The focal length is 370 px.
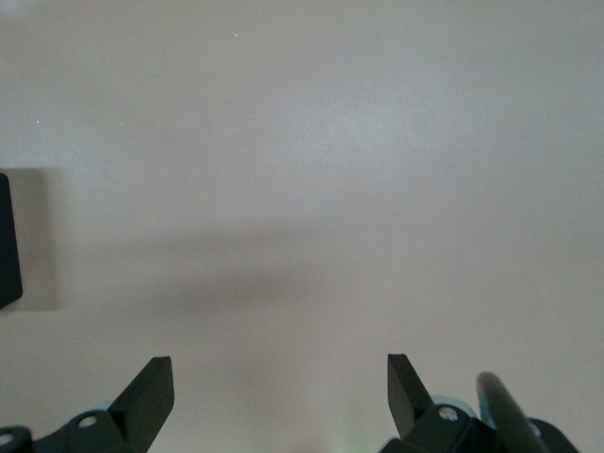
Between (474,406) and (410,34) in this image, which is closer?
(410,34)

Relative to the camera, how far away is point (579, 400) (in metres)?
0.662

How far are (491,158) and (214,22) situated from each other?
50.1 centimetres

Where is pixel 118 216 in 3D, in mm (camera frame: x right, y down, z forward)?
(-320, -20, 626)

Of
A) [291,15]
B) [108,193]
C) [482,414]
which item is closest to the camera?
[482,414]

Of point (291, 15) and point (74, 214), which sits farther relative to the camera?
point (74, 214)

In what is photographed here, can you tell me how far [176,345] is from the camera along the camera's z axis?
0.658m

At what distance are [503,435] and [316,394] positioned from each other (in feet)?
2.035

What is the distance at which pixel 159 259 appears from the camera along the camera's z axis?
635mm

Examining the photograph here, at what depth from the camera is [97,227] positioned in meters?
0.629

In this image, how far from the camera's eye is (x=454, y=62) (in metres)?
0.581

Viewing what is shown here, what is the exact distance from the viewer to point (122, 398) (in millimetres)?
120

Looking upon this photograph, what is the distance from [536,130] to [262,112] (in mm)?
450

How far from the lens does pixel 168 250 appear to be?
2.077 ft

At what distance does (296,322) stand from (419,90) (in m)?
0.443

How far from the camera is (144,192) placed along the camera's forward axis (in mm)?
619

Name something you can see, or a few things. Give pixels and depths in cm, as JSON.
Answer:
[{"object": "box", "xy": [8, 241], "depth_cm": 61.7}]

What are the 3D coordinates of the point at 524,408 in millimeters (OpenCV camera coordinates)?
(405, 332, 666)
